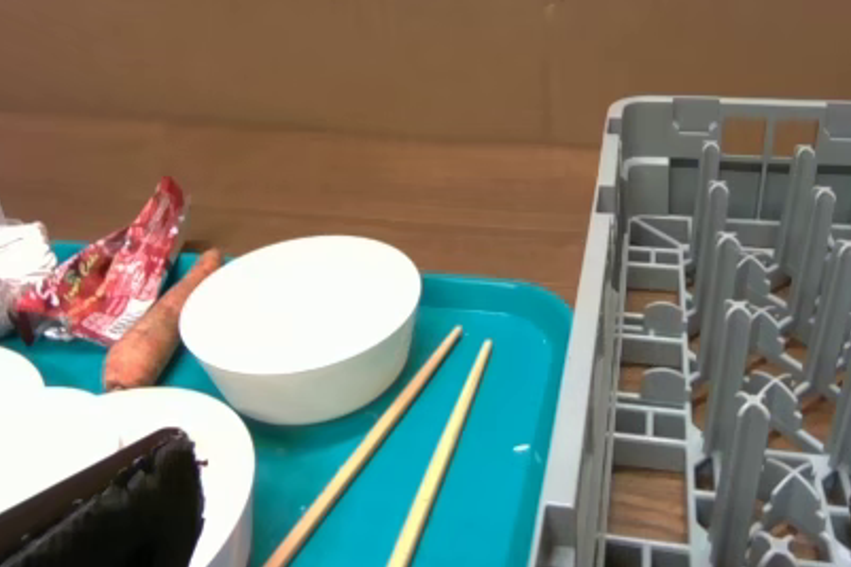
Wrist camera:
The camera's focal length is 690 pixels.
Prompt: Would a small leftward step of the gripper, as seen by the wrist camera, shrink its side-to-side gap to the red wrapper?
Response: Yes

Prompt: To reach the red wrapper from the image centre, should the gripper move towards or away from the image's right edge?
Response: Away from

